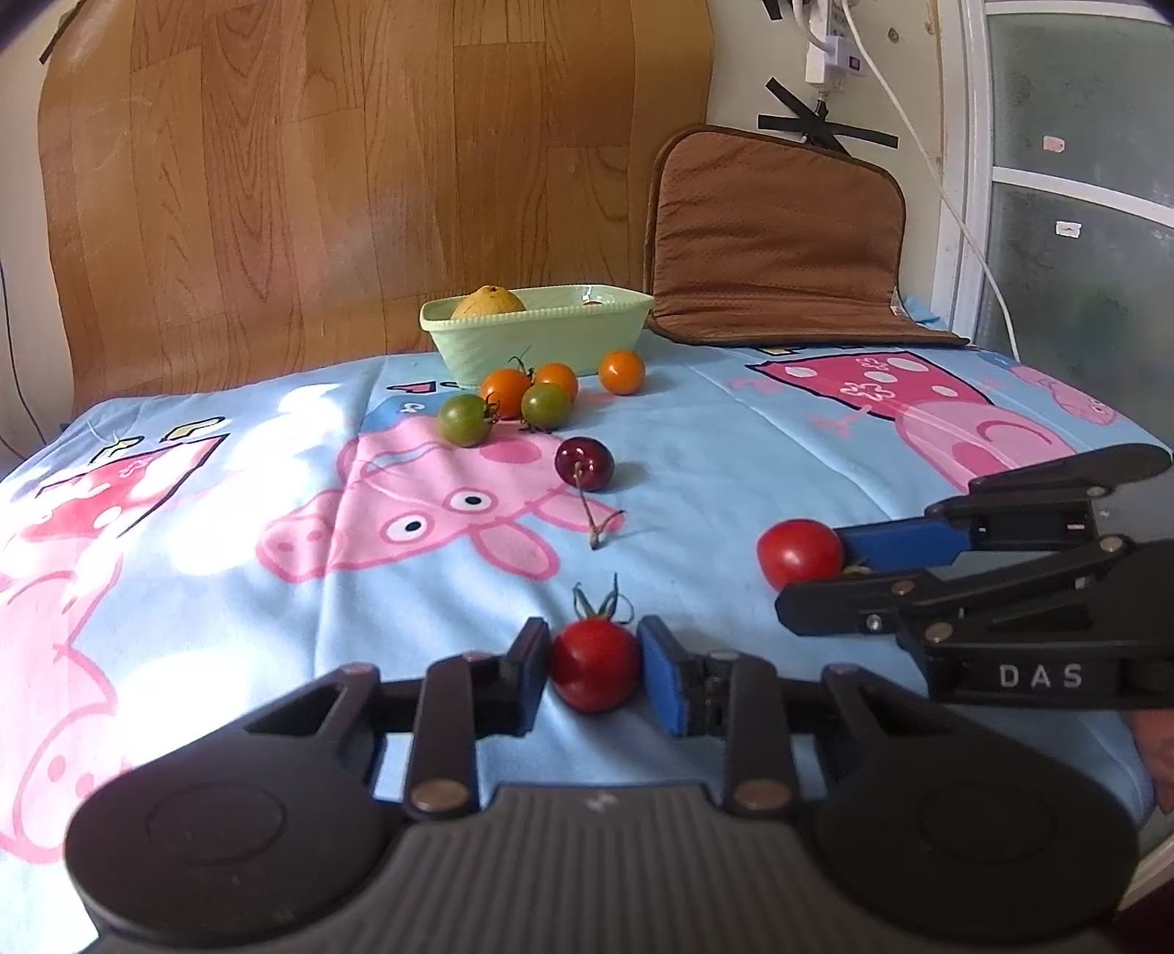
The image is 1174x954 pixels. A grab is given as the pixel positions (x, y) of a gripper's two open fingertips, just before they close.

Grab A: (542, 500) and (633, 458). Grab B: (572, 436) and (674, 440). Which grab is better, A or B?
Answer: A

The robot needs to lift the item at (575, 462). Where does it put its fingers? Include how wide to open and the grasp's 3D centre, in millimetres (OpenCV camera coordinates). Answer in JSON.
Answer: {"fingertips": [[506, 476], [663, 473]], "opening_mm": 72, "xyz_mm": [-8, -14, 249]}

